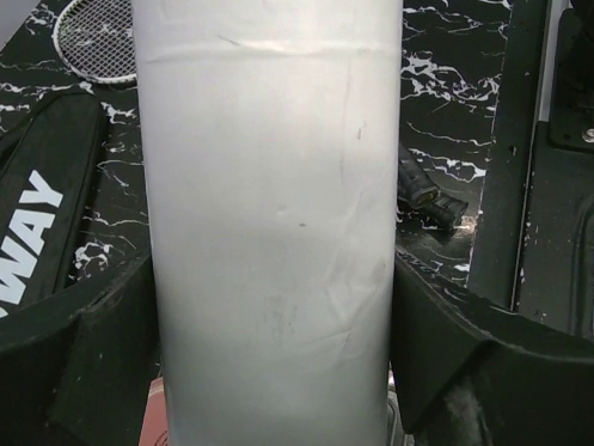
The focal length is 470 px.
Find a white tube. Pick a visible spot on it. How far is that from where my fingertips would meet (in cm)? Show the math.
Where the fingertips would meet: at (273, 255), depth: about 14.9 cm
White tube: at (268, 5), depth: about 8.7 cm
Forward = object depth - fingertip depth = 8.7 - 14.9 = -6.2 cm
Right of the fingertips: about 0.0 cm
Down from the fingertips: about -5.5 cm
Distance = sqrt(forward^2 + right^2 + down^2) = sqrt((-6.2)^2 + 0.0^2 + (-5.5)^2) = 8.3 cm
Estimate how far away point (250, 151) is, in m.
0.093
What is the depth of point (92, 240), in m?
0.509
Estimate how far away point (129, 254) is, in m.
0.493
